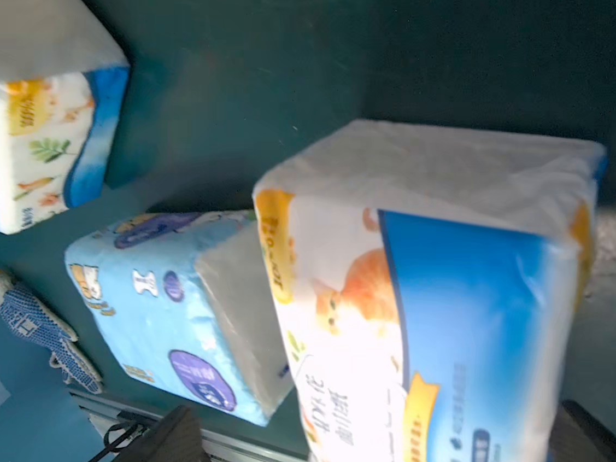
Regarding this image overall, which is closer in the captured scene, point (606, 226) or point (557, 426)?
point (557, 426)

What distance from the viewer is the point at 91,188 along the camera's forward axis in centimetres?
29.9

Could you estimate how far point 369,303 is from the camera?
0.098 m

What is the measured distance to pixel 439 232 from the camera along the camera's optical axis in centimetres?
8.1

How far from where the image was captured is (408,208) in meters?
0.087

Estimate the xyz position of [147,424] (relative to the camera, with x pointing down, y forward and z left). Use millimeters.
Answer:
(237, 532, 205)

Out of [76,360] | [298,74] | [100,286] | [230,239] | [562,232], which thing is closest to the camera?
[562,232]

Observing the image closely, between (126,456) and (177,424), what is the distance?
0.047 ft

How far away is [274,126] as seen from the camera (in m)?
0.185

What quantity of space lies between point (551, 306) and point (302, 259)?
0.212ft

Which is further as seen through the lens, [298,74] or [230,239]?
[230,239]

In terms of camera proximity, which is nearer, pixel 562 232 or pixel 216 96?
pixel 562 232

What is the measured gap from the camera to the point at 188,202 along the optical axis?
0.848 ft

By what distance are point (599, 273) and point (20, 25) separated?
26.9 cm

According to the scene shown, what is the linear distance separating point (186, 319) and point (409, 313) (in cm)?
13.0

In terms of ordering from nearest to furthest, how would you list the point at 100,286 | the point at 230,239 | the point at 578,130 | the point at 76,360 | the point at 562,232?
the point at 562,232 < the point at 578,130 < the point at 230,239 < the point at 100,286 < the point at 76,360

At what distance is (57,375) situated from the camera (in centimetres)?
75.9

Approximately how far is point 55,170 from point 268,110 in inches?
5.97

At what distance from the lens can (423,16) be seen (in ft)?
0.403

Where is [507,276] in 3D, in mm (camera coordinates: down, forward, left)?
(9, 74, -44)

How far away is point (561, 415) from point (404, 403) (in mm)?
40

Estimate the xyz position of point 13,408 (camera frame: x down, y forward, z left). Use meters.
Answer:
(0.277, 0.717, 0.484)

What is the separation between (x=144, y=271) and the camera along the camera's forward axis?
197 millimetres
